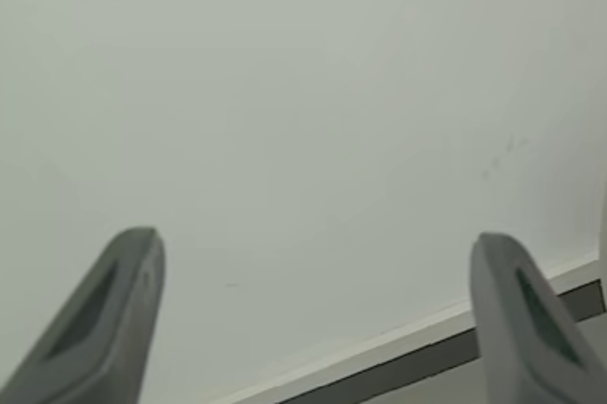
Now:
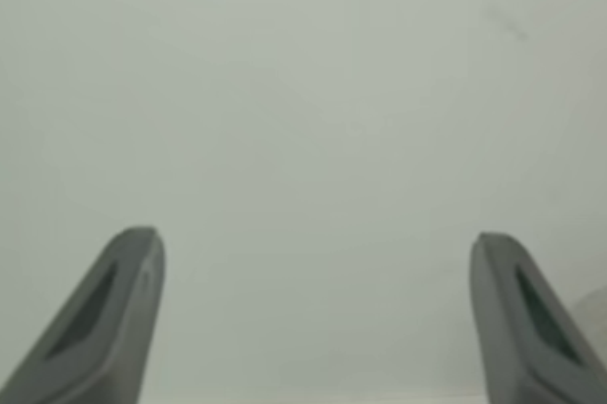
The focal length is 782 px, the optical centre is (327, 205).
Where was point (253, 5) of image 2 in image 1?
out of view
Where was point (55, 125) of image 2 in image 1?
[106, 149]
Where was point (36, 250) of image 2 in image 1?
hidden
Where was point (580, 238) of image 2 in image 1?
out of view
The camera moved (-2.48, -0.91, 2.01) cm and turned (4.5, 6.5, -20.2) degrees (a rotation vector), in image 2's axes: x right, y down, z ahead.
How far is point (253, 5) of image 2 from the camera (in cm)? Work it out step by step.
In image 1: out of view, so can't triangulate
Depth by eye ~ 61.3 cm
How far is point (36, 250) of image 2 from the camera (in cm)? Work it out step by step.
In image 1: hidden, so can't triangulate
Depth by eye ~ 71.4 cm
